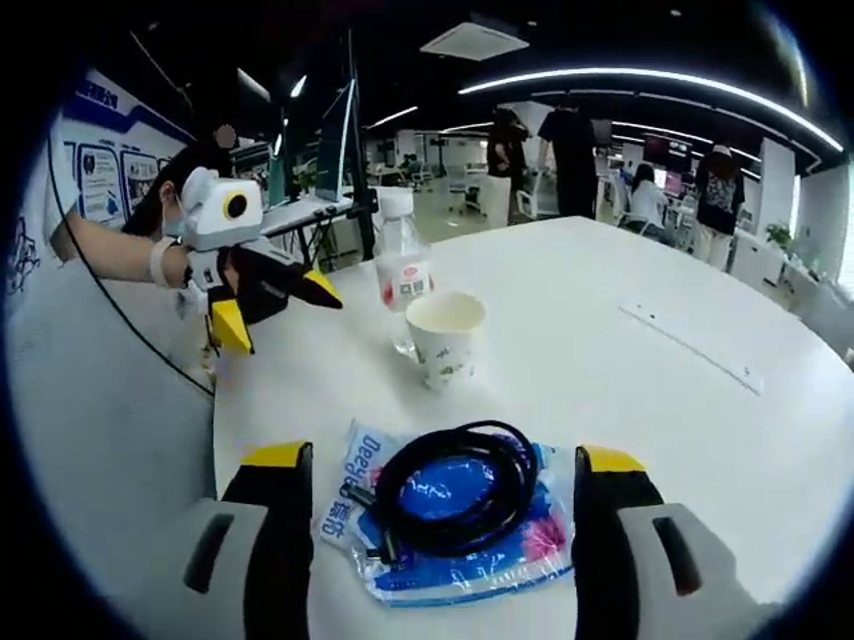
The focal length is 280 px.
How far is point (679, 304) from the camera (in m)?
0.386
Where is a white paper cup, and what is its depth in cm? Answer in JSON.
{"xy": [445, 340], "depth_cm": 22.9}
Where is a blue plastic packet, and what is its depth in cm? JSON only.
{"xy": [441, 554], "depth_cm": 11.8}
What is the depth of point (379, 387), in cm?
28.6
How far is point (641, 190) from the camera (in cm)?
200.3
